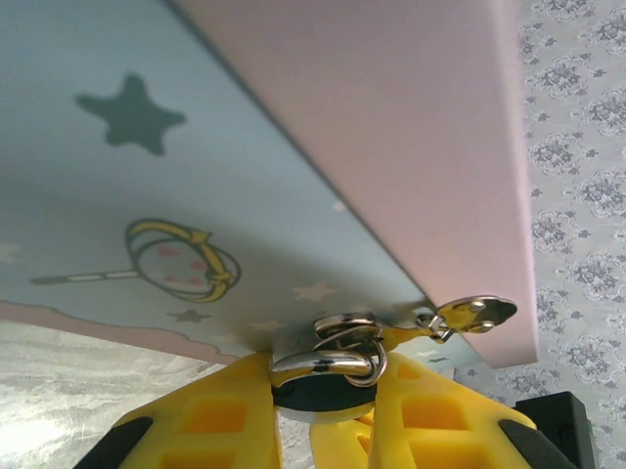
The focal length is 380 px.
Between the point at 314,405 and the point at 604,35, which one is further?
the point at 604,35

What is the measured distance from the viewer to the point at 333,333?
8.1 cm

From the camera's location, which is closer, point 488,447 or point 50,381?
point 488,447

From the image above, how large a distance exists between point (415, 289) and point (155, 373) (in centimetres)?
11.4

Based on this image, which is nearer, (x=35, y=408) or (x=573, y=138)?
(x=35, y=408)

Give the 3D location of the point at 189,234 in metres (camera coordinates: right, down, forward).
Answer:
(-0.017, 0.000, 0.054)

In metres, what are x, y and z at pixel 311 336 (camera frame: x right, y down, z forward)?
(0.000, 0.024, 0.091)

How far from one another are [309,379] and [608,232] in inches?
23.06

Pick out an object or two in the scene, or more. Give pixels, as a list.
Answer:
- tin (197, 147)

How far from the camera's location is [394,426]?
6.1cm

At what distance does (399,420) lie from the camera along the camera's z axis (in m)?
0.063

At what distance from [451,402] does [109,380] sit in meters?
0.113

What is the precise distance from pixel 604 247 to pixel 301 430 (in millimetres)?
496

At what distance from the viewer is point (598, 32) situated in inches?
21.32

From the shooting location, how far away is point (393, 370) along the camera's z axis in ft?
0.266

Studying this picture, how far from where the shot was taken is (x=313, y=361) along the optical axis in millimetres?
75

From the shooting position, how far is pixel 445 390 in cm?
7.2

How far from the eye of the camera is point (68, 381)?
0.387ft
